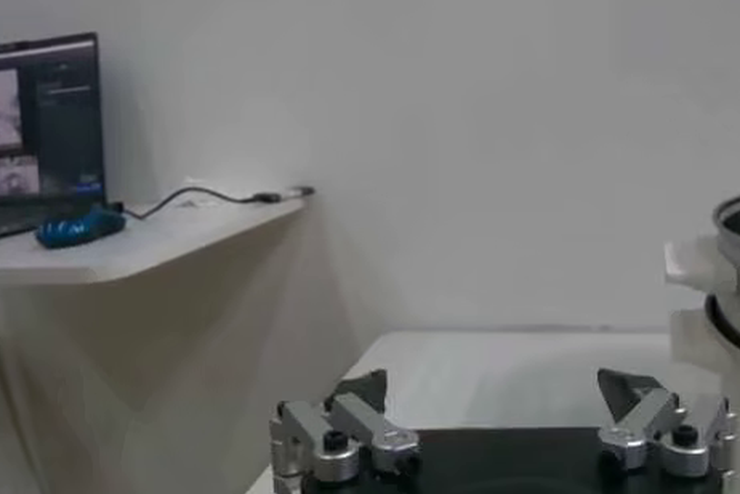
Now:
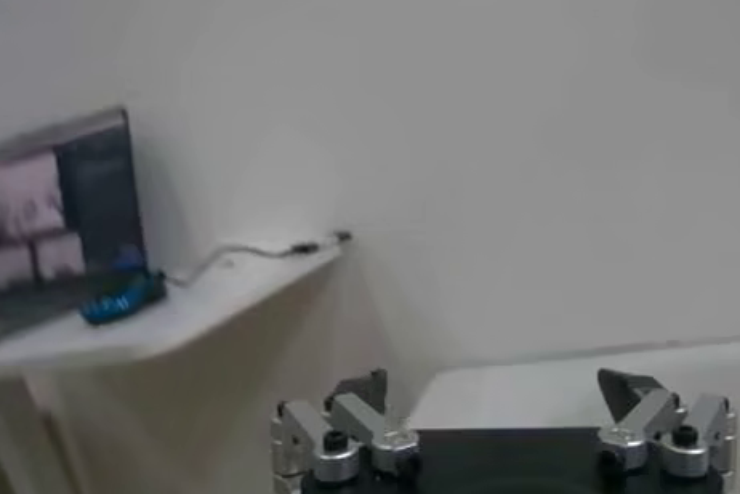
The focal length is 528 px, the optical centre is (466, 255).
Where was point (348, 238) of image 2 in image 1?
[311, 192]
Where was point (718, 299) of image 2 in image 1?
[652, 290]
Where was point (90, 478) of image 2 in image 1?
[27, 402]
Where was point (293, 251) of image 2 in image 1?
[256, 199]
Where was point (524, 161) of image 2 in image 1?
[489, 139]
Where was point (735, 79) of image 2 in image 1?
[693, 88]
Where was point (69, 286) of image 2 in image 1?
[21, 206]
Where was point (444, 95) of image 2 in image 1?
[420, 65]
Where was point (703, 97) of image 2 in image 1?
[662, 100]
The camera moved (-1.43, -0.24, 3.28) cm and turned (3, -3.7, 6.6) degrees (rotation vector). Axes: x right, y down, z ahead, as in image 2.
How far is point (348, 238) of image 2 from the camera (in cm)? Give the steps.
Match in image 1: (311, 192)
Lens distortion: small
Corrected for the turn = (311, 192) rotated by (-3, 3.7, -6.6) degrees = (343, 237)
Shift in x = 343 - 348 = -5 px, too small to triangulate
Depth by eye ≈ 76.1 cm
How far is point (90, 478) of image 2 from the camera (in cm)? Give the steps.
Match in image 1: (27, 402)
Lens distortion: small
Corrected for the turn = (27, 402) rotated by (-3, 3.7, -6.6) degrees = (95, 471)
Shift in y = 471 - 478 = -7 px, too small to triangulate
Depth by eye ≈ 107.1 cm
